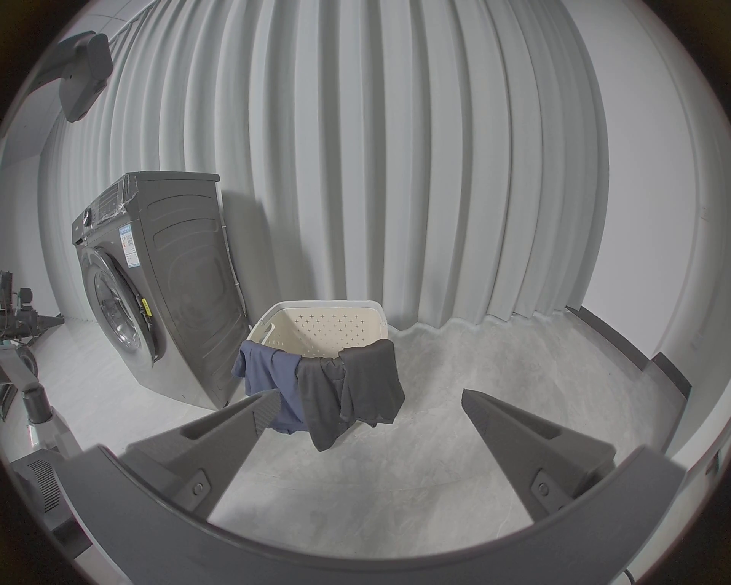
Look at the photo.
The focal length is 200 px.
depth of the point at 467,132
66.8 centimetres.

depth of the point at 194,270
52.1 centimetres.

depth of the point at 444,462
46.0 centimetres.

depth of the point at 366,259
86.7 centimetres.

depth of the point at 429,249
93.6 centimetres.

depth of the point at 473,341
98.1 centimetres.

